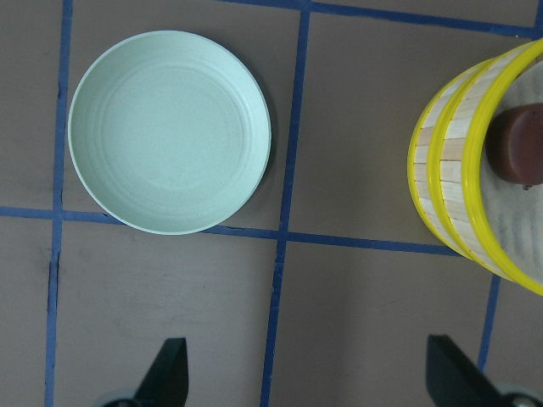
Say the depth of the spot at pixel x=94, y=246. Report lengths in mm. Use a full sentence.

The estimated depth of the spot at pixel x=94, y=246 from the camera is 426 mm.

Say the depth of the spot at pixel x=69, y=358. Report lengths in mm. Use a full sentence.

The estimated depth of the spot at pixel x=69, y=358 from the camera is 439 mm.

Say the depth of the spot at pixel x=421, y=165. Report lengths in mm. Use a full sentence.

The estimated depth of the spot at pixel x=421, y=165 from the camera is 385 mm.

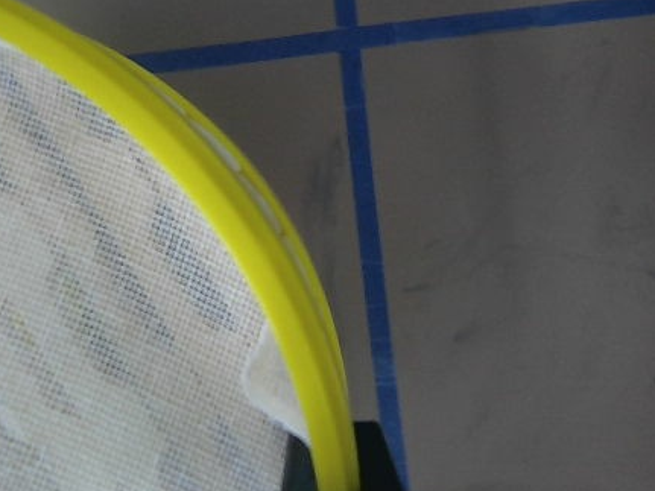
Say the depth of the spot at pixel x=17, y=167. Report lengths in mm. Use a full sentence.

The estimated depth of the spot at pixel x=17, y=167 from the camera is 148 mm.

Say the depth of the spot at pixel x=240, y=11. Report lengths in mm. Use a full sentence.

The estimated depth of the spot at pixel x=240, y=11 from the camera is 319 mm.

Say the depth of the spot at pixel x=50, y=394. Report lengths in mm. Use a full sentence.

The estimated depth of the spot at pixel x=50, y=394 from the camera is 158 mm.

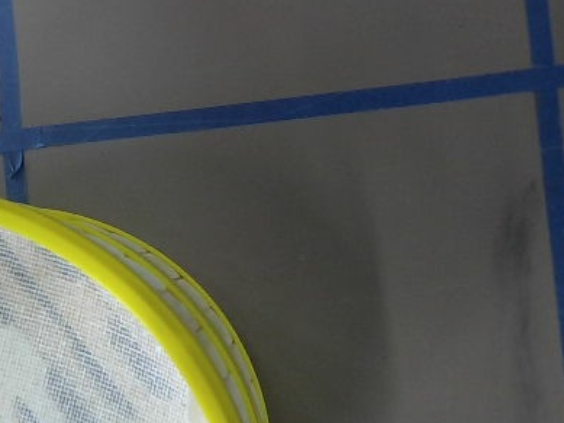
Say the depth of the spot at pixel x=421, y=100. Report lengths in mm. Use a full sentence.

The estimated depth of the spot at pixel x=421, y=100 from the camera is 308 mm.

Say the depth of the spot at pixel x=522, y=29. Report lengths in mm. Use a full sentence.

The estimated depth of the spot at pixel x=522, y=29 from the camera is 311 mm.

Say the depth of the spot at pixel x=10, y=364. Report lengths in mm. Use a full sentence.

The estimated depth of the spot at pixel x=10, y=364 from the camera is 211 mm.

